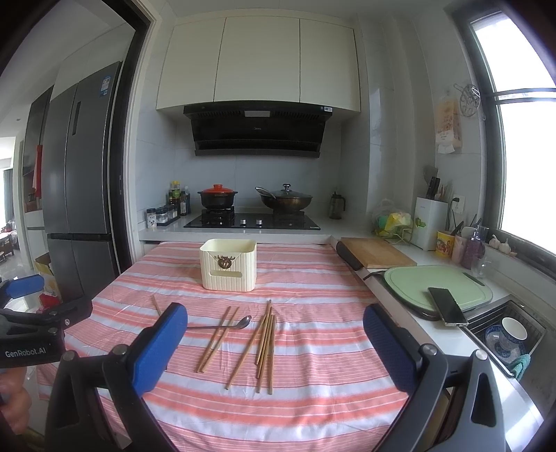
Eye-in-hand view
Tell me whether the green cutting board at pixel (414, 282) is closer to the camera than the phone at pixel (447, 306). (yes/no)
no
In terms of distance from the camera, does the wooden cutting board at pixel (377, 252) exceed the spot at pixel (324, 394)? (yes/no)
yes
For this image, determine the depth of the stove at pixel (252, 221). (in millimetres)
Depth: 1268mm.
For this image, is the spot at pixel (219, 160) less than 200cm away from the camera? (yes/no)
yes
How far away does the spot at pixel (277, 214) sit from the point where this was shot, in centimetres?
Roughly 127.3cm from the viewpoint.
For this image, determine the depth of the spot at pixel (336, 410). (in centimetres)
Maybe 24.8cm.
